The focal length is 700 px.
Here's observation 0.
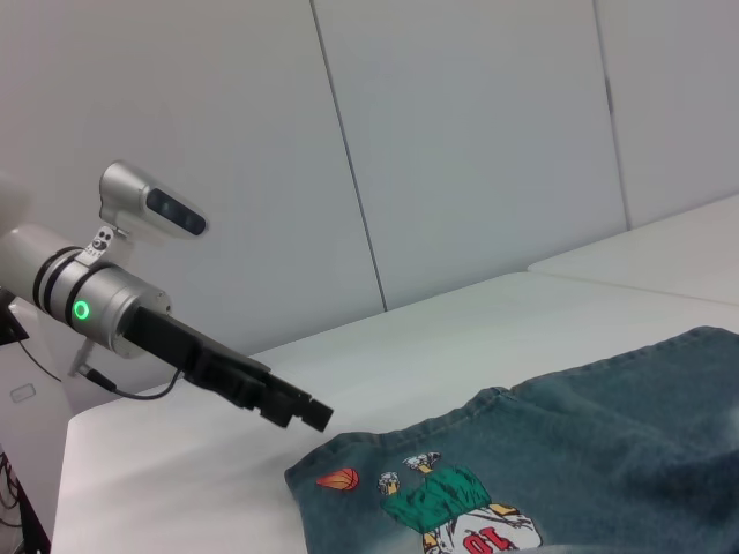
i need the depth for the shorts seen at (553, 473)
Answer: 40.0cm
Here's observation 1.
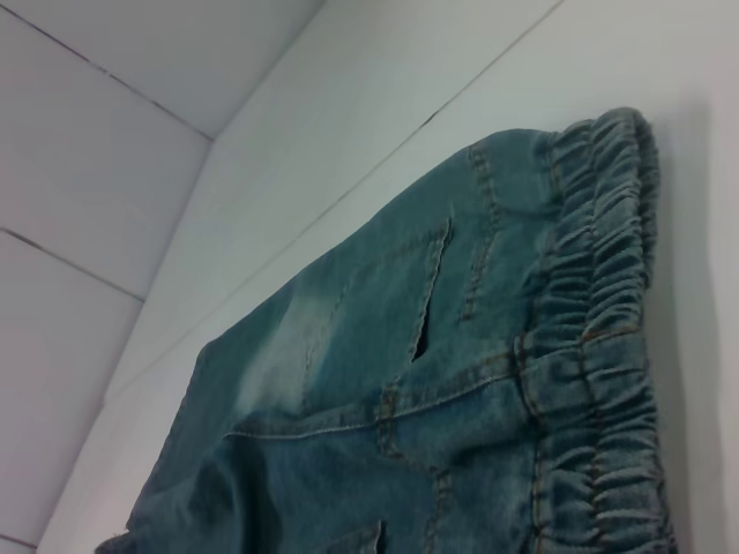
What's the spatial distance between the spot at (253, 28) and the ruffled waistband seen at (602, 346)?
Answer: 101.3cm
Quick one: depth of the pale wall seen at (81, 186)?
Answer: 112.0cm
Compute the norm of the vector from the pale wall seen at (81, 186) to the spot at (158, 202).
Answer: 12.9cm
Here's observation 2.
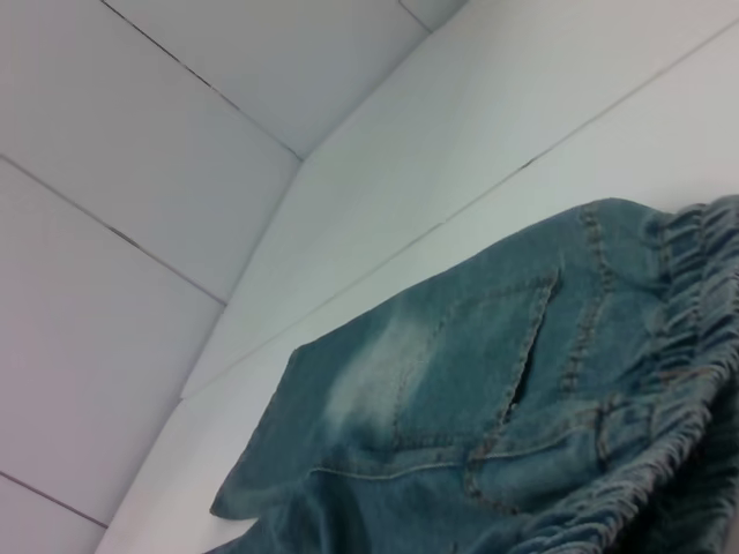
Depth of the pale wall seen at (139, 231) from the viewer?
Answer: 111.8cm
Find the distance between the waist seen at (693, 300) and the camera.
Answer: 28.0cm
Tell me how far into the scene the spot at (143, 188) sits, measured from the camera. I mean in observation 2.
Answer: 114.8cm
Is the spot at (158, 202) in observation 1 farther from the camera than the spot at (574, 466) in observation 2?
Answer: Yep
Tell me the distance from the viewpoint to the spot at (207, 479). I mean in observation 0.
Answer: 53.0cm
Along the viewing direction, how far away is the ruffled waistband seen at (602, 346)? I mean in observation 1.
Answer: 21.7cm
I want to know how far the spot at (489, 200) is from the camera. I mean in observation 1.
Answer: 30.7cm
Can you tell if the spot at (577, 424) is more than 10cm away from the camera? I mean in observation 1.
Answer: Yep
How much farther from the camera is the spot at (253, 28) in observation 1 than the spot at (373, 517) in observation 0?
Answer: 70.1cm
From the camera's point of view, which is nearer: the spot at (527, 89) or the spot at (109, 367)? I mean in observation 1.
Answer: The spot at (527, 89)
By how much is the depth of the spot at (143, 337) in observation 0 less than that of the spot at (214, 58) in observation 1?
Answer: 68.1cm
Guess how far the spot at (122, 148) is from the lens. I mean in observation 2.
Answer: 114.6cm
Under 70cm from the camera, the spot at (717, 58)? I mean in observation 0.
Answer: Nope
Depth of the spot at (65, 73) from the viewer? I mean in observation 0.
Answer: 75.9cm
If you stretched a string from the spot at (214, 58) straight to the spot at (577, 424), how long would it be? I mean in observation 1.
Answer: 107.5cm
